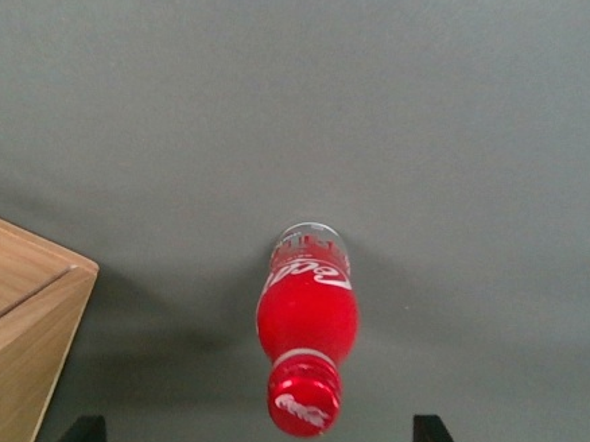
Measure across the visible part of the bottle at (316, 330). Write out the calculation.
Actual span ≈ 4.8 cm
Edges: (257, 330), (357, 330)
Apparent span = 357 - 257 = 100 px
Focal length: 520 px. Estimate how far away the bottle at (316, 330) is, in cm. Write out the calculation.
Distance = focal length × actual span / apparent span = 520 × 4.8 / 100 = 25.0 cm
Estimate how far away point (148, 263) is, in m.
0.369
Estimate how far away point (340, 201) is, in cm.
35.3
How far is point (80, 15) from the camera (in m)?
0.323
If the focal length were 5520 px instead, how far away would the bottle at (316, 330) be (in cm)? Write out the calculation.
Distance = focal length × actual span / apparent span = 5520 × 4.8 / 100 = 265.0 cm
